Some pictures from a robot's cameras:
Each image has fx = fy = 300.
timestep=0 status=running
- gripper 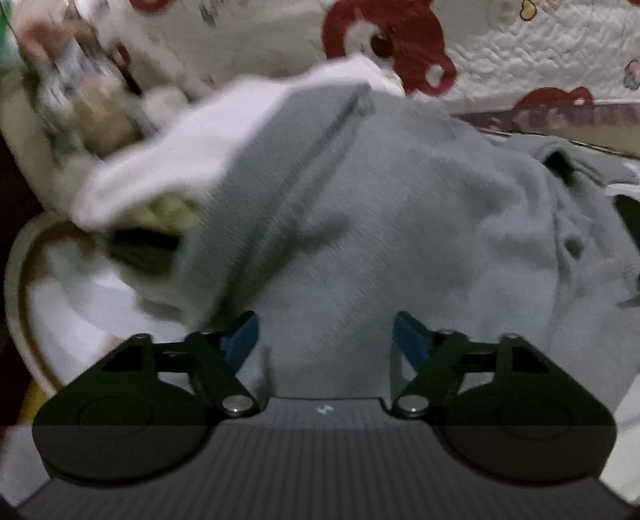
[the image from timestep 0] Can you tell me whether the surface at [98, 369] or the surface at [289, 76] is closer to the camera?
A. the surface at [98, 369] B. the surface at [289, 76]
A. the surface at [98, 369]
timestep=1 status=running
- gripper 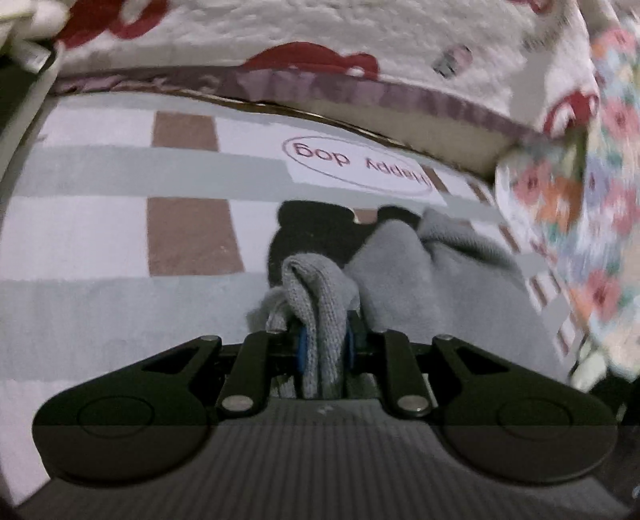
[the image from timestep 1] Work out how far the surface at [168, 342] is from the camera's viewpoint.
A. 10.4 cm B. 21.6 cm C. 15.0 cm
C. 15.0 cm
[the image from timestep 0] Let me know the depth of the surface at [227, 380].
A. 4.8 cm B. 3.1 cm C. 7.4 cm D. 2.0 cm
C. 7.4 cm
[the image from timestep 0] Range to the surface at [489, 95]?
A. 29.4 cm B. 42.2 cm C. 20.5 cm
B. 42.2 cm
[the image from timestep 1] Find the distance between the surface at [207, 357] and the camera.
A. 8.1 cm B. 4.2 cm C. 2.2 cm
A. 8.1 cm
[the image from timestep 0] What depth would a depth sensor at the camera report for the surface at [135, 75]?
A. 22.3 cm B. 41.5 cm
B. 41.5 cm
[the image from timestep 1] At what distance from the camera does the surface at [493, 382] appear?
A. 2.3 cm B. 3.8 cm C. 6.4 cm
C. 6.4 cm
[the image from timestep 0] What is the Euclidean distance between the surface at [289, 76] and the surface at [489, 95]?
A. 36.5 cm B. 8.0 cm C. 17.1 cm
A. 36.5 cm
